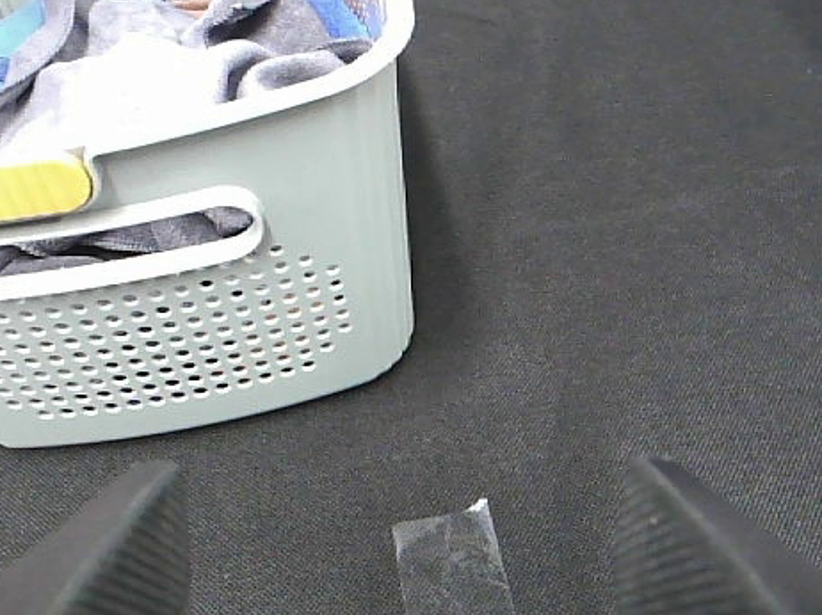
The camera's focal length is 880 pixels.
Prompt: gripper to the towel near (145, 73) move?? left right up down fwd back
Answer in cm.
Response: left by 11.9 centimeters, up by 1.9 centimeters and forward by 34.0 centimeters

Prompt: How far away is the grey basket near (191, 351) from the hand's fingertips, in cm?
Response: roughly 27.2 centimeters

